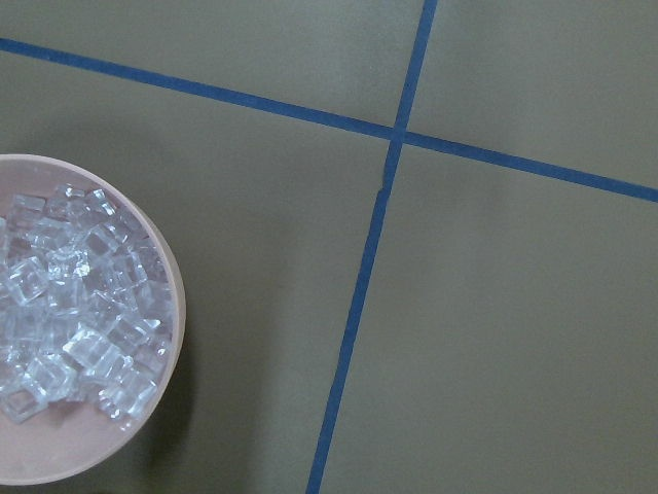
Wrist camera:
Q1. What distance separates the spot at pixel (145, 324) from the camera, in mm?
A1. Approx. 327 millimeters

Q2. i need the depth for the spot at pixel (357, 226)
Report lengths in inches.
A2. Approx. 14.9 inches

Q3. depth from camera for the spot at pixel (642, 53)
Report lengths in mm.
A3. Approx. 375 millimeters

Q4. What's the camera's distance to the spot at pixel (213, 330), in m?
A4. Approx. 0.381 meters

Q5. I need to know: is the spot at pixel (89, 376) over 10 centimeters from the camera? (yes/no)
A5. Yes

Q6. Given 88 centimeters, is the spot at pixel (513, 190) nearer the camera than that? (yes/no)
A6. Yes

